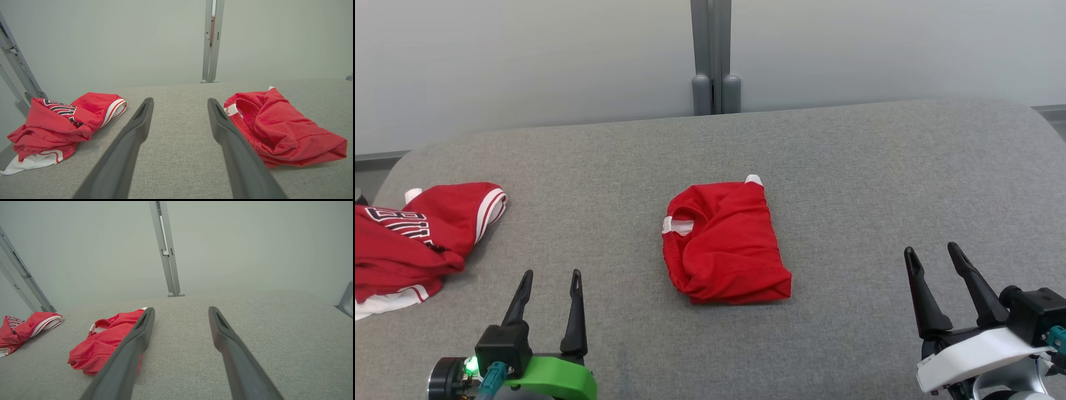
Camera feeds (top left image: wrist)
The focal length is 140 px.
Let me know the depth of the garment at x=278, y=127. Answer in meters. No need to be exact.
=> 0.20 m
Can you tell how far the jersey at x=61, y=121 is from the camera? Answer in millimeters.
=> 236 mm
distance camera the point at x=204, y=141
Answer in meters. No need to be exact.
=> 0.26 m
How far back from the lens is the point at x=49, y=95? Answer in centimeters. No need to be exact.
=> 80 cm
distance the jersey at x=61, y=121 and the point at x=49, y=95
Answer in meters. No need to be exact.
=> 0.80 m
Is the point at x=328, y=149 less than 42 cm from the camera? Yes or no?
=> yes
